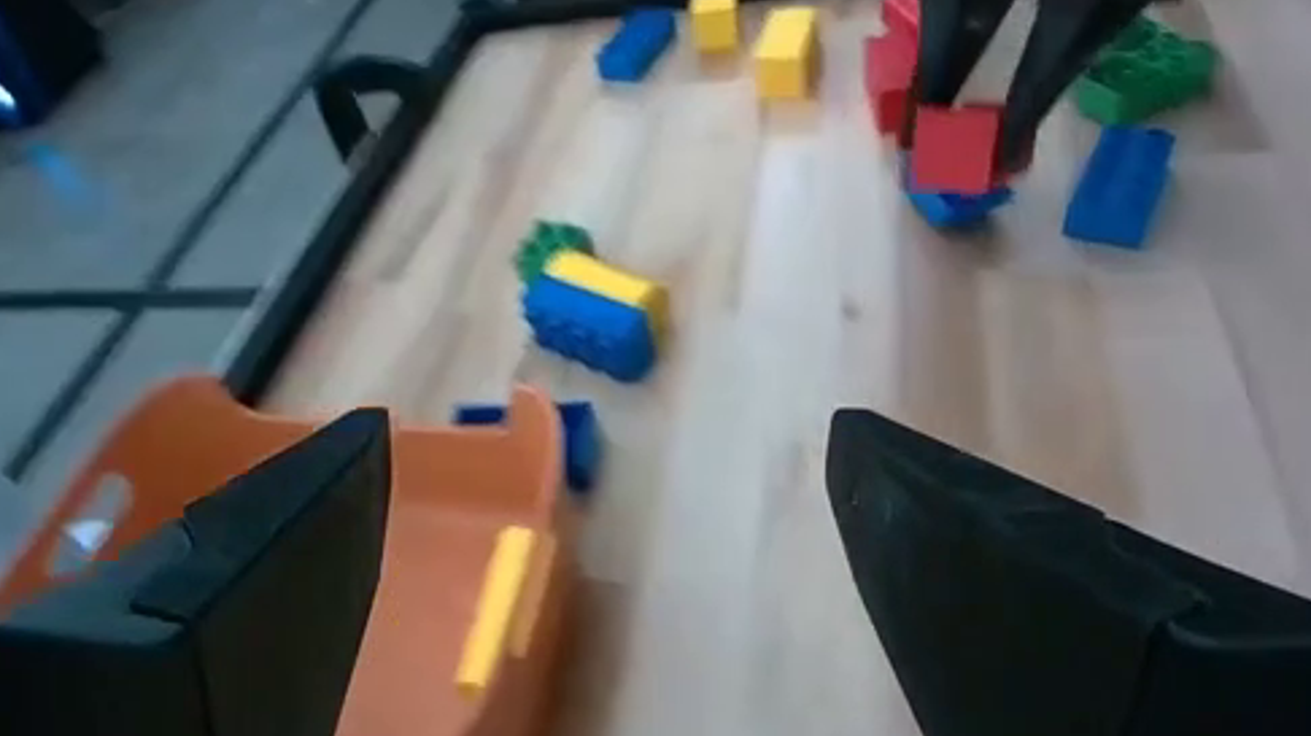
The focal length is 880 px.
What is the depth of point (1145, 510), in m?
0.31
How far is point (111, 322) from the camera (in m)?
2.11
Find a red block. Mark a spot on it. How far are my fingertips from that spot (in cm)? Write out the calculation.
Where the fingertips would meet: at (618, 452), depth ≈ 11.0 cm
Red block: at (956, 146), depth ≈ 33.0 cm
Ahead = object depth − fingertip depth = 33.0 − 11.0 = 22.0 cm
Right of the fingertips ≈ 14.9 cm
Down from the fingertips ≈ -7.7 cm
Straight-line distance = √(ahead² + right² + down²) = √(22.0² + 14.9² + (-7.7)²) = 27.7 cm
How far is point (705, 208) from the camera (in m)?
0.49
